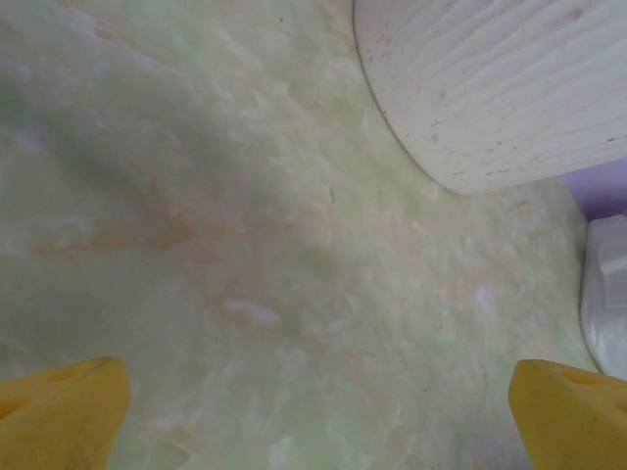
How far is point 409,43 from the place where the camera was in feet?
0.820

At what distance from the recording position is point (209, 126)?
18.5 cm

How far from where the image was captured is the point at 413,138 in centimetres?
28.0

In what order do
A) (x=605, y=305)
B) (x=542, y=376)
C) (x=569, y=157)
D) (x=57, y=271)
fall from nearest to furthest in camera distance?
(x=542, y=376), (x=57, y=271), (x=569, y=157), (x=605, y=305)

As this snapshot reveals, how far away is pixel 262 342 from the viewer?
0.175 m

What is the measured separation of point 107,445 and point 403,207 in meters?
0.228

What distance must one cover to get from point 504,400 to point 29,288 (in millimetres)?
321

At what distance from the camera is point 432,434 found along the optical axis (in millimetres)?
236

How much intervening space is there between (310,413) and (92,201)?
133 mm

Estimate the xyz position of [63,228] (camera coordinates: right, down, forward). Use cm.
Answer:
(-8.9, -0.2, 13.5)

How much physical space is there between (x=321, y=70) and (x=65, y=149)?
16.5 cm

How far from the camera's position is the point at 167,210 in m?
0.161

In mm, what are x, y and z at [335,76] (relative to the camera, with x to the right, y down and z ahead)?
(15, -107, 259)

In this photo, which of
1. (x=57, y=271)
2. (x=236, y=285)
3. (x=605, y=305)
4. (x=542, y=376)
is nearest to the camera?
(x=542, y=376)

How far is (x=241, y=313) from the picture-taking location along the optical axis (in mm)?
172

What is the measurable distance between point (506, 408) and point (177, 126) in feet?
1.017

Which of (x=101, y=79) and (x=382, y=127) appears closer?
(x=101, y=79)

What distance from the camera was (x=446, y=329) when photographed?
0.272 m

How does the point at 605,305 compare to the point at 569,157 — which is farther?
the point at 605,305

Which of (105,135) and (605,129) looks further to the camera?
(605,129)

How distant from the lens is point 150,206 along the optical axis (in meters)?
0.157

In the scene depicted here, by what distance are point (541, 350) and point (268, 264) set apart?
0.315 metres

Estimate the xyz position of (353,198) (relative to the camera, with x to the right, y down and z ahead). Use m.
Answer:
(0.025, -0.023, 0.240)
